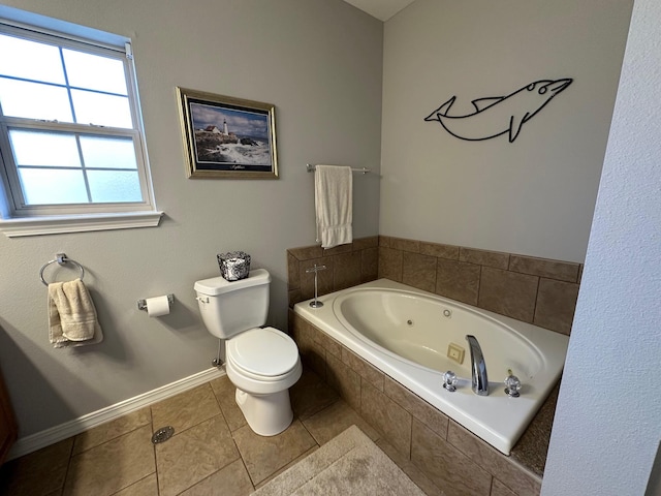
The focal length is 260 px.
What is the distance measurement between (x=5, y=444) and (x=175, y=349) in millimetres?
724

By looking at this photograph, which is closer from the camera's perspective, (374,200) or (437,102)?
(437,102)

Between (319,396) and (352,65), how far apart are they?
241cm

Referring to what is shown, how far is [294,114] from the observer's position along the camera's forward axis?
6.06 feet

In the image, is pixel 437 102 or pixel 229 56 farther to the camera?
pixel 437 102

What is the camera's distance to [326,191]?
2.03 m

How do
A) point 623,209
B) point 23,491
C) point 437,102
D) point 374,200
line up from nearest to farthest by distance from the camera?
point 623,209
point 23,491
point 437,102
point 374,200

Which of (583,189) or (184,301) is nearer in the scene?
(583,189)

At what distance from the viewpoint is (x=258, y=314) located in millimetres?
1721

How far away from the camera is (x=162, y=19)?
1364 millimetres

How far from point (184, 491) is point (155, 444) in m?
0.36

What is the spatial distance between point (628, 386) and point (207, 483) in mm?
1552

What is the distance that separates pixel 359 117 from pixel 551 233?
1.57 meters

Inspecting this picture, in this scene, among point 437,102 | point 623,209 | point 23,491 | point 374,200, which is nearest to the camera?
point 623,209

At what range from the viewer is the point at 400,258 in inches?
92.2

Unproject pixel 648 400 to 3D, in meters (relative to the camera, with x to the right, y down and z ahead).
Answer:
(0.60, 0.29, 0.49)

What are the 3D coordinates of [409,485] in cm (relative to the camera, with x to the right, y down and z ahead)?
(35, 105, 117)

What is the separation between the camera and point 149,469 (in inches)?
49.7

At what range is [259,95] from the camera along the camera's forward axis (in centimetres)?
170

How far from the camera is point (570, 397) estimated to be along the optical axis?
23.6 inches

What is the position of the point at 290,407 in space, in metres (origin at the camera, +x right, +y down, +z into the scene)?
(-0.23, 0.93, 1.54)

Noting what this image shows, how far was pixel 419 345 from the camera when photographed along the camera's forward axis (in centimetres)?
201

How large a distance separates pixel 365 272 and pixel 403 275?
0.35 m
